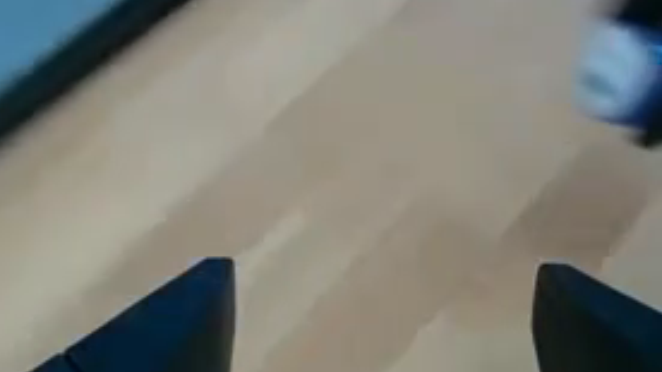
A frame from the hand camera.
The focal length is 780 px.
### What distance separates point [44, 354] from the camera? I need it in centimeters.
38.2 centimeters

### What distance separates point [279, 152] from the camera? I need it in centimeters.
43.8 centimeters

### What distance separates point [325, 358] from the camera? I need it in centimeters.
38.5 centimeters

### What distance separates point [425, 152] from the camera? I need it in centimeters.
44.0 centimeters

